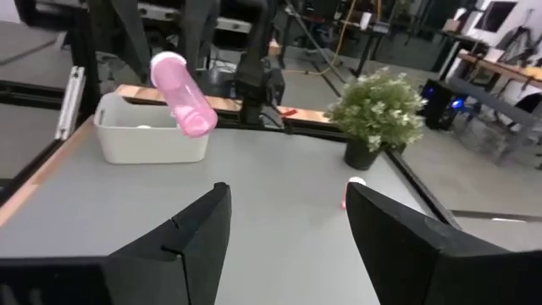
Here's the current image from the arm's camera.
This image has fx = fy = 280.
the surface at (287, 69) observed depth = 146.5 in
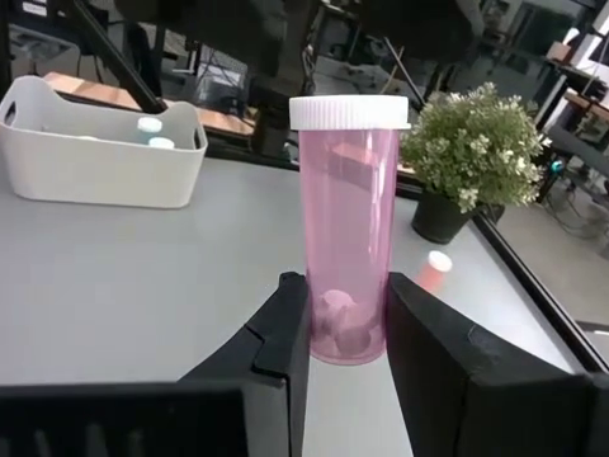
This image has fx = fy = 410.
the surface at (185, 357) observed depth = 13.0 in
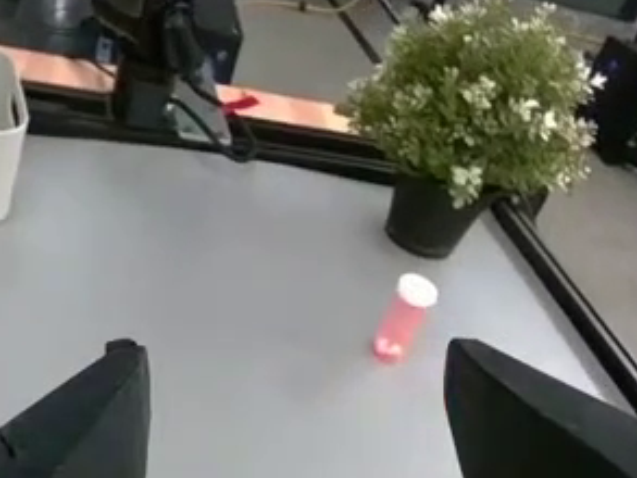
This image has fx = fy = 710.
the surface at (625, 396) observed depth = 21.6 in
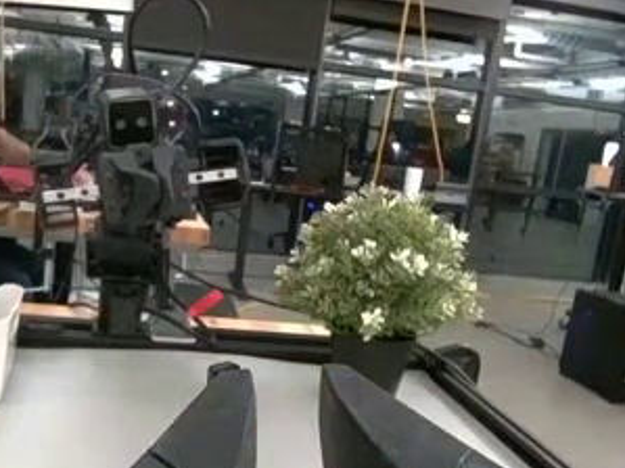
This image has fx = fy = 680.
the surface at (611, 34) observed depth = 197.6 in
